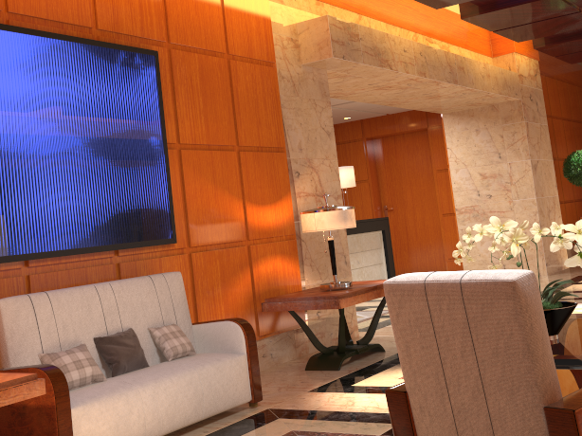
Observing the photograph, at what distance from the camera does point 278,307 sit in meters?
6.80

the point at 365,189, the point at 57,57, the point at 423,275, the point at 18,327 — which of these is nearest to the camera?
the point at 423,275

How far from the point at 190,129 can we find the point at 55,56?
1.50 meters

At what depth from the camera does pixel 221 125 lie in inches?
272

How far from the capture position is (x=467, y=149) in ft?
45.3

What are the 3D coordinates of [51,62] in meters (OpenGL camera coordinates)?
(-1.55, 1.00, -5.28)

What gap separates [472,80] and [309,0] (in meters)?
3.71

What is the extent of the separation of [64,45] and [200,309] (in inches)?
89.1

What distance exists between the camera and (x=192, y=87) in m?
6.63

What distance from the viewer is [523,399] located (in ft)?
8.52

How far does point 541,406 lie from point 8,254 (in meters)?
3.33

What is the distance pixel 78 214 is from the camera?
5.37 m

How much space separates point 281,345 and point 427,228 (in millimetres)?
9048

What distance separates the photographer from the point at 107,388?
184 inches

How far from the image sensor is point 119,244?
5673 millimetres

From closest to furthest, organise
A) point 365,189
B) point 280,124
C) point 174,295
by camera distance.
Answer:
point 174,295, point 280,124, point 365,189

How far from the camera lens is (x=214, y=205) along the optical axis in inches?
265

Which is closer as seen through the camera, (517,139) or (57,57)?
(57,57)

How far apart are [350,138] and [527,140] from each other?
3.97 metres

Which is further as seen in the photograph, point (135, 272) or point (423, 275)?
point (135, 272)

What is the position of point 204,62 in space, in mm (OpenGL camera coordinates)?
(-710, 1279, -6797)

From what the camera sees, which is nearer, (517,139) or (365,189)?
(517,139)

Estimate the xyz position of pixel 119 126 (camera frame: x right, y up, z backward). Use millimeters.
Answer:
(-1196, 637, -5781)
